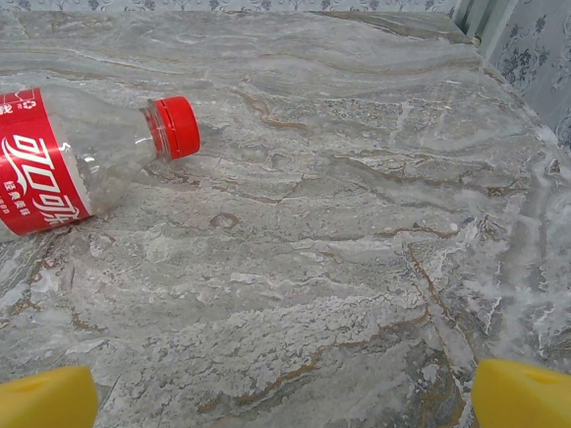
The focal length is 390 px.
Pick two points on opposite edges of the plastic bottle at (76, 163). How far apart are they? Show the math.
True size ≈ 5.8 cm
Edge pixels: (63, 86), (86, 216)
Apparent size = √((86 − 63)² + (216 − 86)²) = 132 px
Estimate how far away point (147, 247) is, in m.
0.19
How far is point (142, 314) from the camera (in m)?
0.17
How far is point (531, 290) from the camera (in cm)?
18.4
